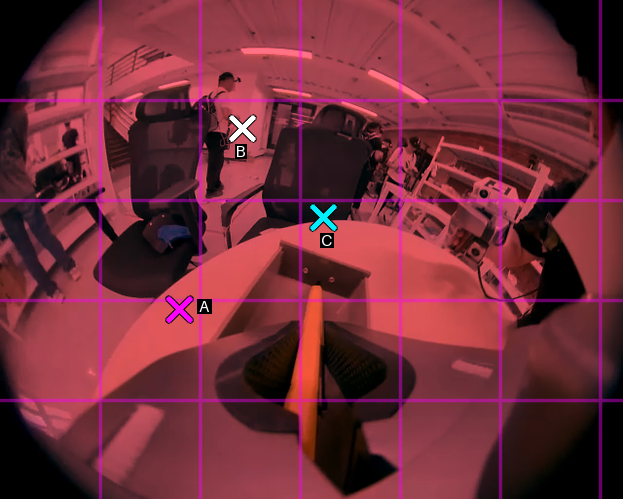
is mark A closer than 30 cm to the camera yes
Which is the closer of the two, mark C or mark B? Mark C sits closer.
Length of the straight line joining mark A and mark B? ~539.2 cm
